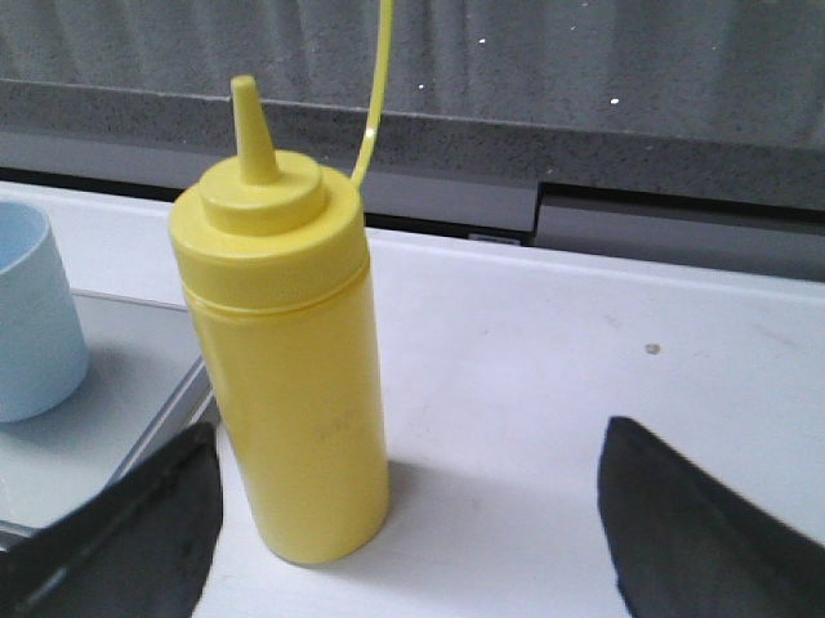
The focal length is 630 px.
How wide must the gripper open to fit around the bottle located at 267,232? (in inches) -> It measures about 2.3 inches.
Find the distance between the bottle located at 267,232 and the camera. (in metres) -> Around 0.186 metres.
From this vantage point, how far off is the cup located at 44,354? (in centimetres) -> 28.3 centimetres from the camera.
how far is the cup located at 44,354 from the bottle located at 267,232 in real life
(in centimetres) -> Approximately 16.0 centimetres.
